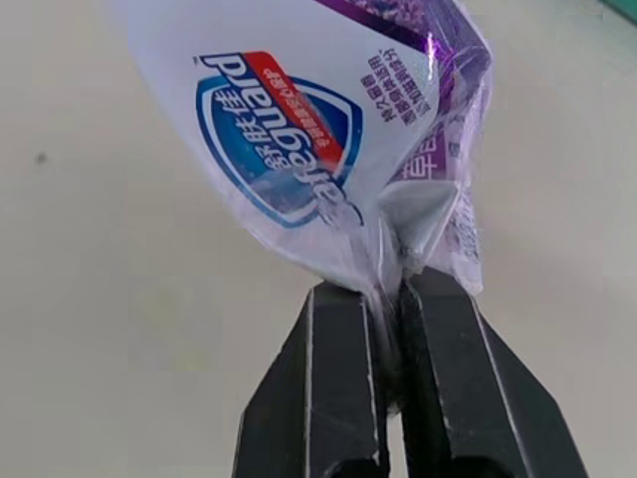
Determine the distance from point column 465, row 264 to the purple soap pack located at column 319, row 89. Use metres. -> 0.048 meters
Would you say point column 465, row 264 is behind point column 276, row 401, depth-wise, from the camera's view? -> Yes
Quick one: depth of the purple soap pack located at column 319, row 89, in metres? -> 0.120 meters
Can you estimate how far point column 250, row 146 is from point column 276, row 401, in metres? -> 0.061 meters
How far are point column 443, row 392 and point column 334, row 413 from each other, in metres? -> 0.012 meters
More than 0.2 meters between the camera and point column 428, row 122? -> No
